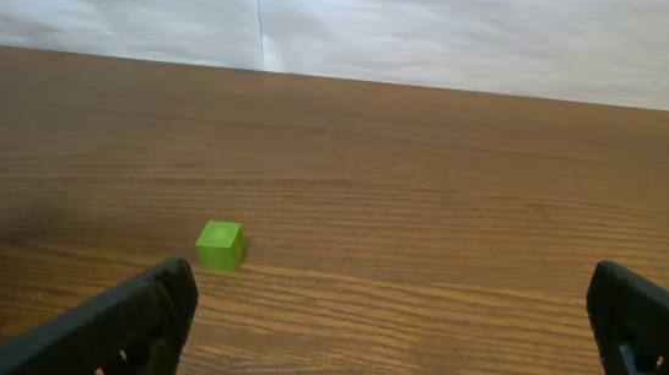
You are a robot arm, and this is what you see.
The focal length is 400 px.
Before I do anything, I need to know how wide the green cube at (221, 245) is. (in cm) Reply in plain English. Around 3.5 cm across.
